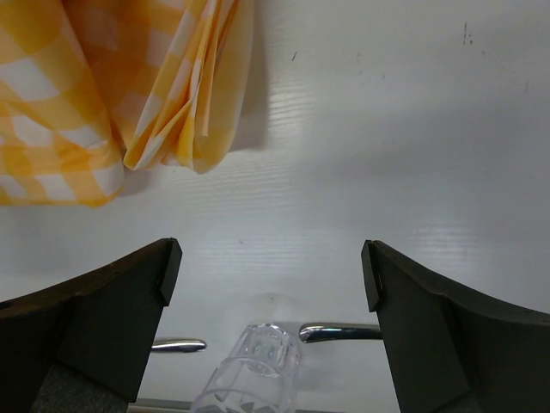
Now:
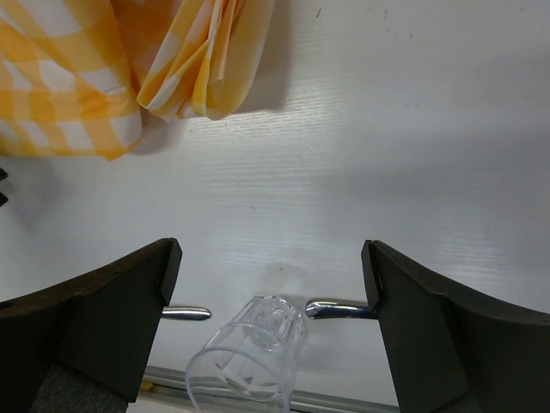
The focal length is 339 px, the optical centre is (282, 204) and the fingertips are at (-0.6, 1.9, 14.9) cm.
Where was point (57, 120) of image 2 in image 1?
[34, 174]
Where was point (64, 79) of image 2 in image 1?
[40, 134]
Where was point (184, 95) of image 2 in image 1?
[168, 147]
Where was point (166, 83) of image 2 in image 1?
[151, 143]
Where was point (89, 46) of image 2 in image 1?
[68, 107]
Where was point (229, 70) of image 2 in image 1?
[212, 122]
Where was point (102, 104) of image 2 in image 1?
[83, 156]
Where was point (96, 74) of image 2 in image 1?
[76, 131]
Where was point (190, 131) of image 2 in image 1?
[173, 171]
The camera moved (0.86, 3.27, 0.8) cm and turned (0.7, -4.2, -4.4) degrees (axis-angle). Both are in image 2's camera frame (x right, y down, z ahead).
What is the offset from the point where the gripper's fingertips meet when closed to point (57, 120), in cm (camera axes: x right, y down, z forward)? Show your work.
Match in image 1: (34, 174)
Lens distortion: small
Without the rotation = (34, 174) rotated by (-0.7, 4.2, 4.4) degrees = (73, 162)
Disparity in y = 162 - 120 = 42 px
Pixels from centre = 162 - 204 = -42 px
Depth = (focal length * move down - pixels from centre * move ahead) / disparity = (339 * 3.27 - (-42) * 0.8) / 42 = (1108.53 - (-33.6)) / 42 = 1142.13 / 42 = 27.2 cm
Right of the camera ~ -18.4 cm
Down from the camera ~ -6.7 cm
Offset = (right, down, depth) - fingertips = (-18.4, -6.7, 27.2) - (-0.6, 1.9, 14.9) = (-17.8, -8.6, 12.3) cm
Is that point where the fingertips would close? no
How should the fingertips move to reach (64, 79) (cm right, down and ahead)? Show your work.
Match in image 1: (40, 134)
Lens distortion: small
Without the rotation = (40, 134) rotated by (-0.7, 4.2, 4.4) degrees = (82, 125)
Disparity in y = 125 - 79 = 46 px
Pixels from centre = 125 - 204 = -79 px
Depth = (focal length * move down - pixels from centre * move ahead) / disparity = (339 * 3.27 - (-79) * 0.8) / 46 = (1108.53 - (-63.2)) / 46 = 1171.73 / 46 = 25.5 cm
Right of the camera ~ -16.8 cm
Down from the camera ~ -9.5 cm
Offset = (right, down, depth) - fingertips = (-16.8, -9.5, 25.5) - (-0.6, 1.9, 14.9) = (-16.2, -11.4, 10.6) cm
Is that point where the fingertips would close? no
